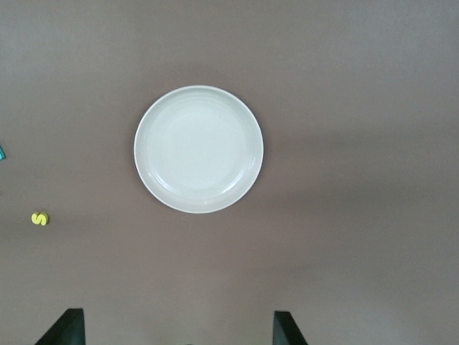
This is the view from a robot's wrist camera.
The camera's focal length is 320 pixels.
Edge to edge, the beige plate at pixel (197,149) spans 19.9 centimetres.
